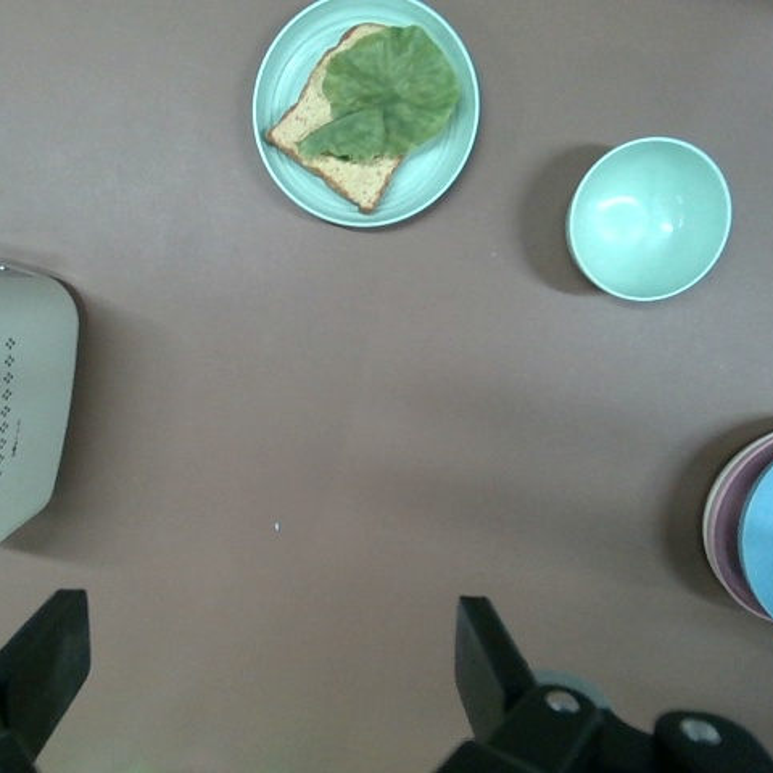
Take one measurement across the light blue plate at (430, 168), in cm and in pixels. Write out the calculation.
Actual size ≈ 20.1 cm
Edge pixels: (253, 113), (479, 113)
Size in pixels = 479 − 253 = 226 px
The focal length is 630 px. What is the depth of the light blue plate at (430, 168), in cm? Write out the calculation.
Depth = focal length × actual size / size in pixels = 630 × 20.1 / 226 = 56.0 cm
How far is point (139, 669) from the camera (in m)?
0.664
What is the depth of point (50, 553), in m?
0.647
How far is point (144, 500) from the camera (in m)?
0.634
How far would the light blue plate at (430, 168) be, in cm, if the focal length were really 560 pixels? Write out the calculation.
Depth = focal length × actual size / size in pixels = 560 × 20.1 / 226 = 49.8 cm
